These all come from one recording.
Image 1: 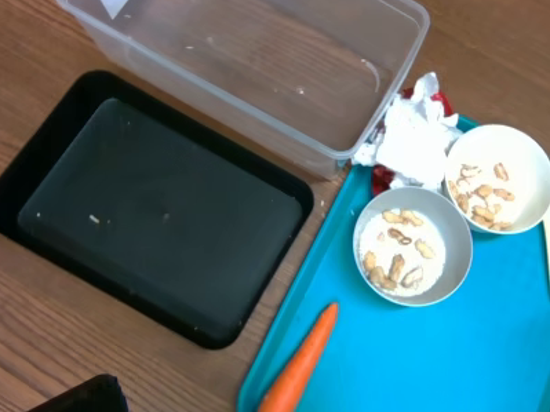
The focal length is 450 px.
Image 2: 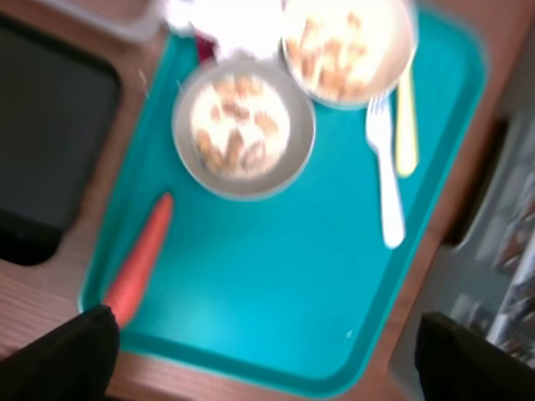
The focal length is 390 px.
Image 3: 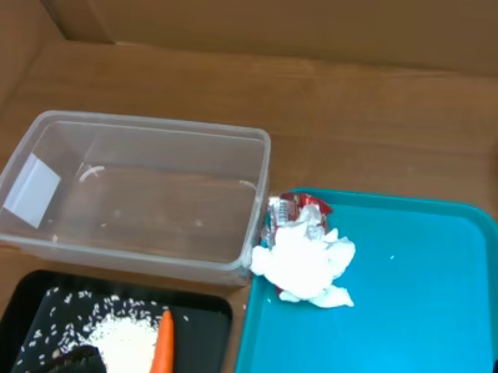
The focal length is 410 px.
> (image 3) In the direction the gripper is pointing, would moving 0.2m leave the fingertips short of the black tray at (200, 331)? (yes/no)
Yes
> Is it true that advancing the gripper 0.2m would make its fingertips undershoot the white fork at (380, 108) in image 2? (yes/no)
Yes
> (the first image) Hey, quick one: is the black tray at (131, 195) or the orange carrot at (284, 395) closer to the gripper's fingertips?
The orange carrot
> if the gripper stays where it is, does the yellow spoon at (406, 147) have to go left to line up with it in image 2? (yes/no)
Yes
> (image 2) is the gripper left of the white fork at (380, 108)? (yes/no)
Yes
